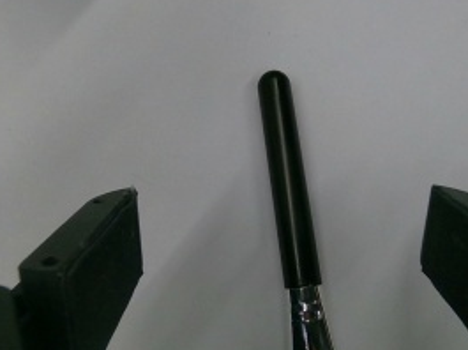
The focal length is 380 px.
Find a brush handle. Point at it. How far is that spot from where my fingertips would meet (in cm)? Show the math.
Where the fingertips would meet: pixel (275, 212), depth ≈ 11.4 cm
Brush handle: pixel (297, 246), depth ≈ 12.1 cm
Ahead = object depth − fingertip depth = 12.1 − 11.4 = 0.7 cm
Right of the fingertips ≈ 0.8 cm
Down from the fingertips ≈ 1.1 cm
Distance = √(ahead² + right² + down²) = √(0.7² + 0.8² + 1.1²) = 1.5 cm
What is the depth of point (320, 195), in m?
0.13
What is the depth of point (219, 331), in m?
0.13
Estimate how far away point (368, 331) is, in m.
0.12
